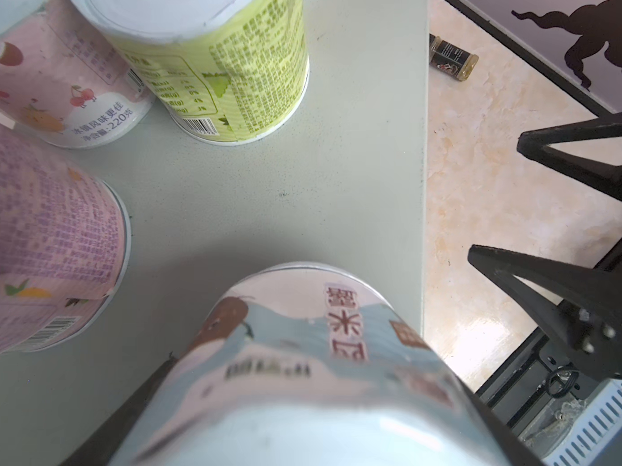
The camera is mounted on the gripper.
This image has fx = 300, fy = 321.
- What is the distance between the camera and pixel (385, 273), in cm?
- 12.3cm
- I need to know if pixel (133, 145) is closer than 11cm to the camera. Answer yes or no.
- no
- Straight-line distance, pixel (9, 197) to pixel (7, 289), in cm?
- 2.5cm
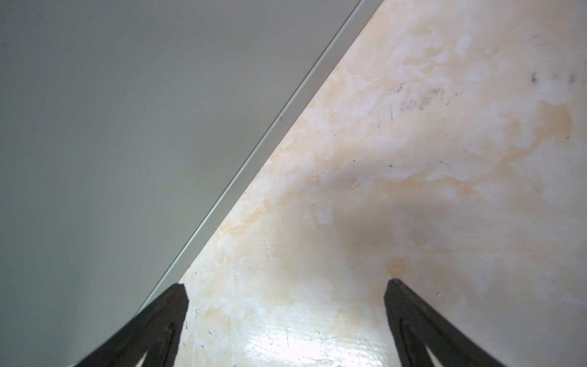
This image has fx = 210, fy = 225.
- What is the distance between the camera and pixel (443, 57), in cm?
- 14.1cm
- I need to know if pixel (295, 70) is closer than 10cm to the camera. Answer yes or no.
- no
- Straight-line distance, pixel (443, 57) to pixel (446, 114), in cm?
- 3.9cm
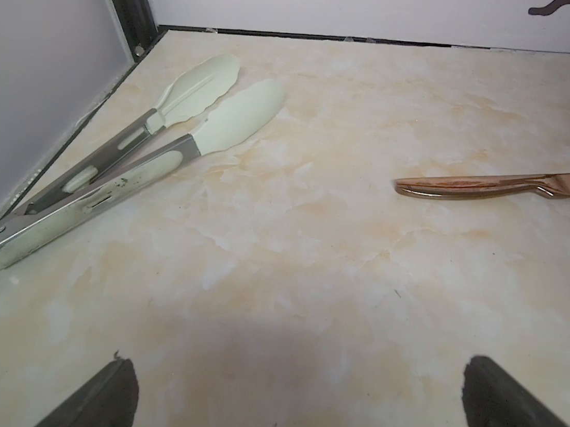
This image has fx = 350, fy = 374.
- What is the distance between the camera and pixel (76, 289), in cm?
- 20.8cm
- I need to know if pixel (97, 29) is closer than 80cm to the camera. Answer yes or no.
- yes
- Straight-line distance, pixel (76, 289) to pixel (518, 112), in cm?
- 35.6cm
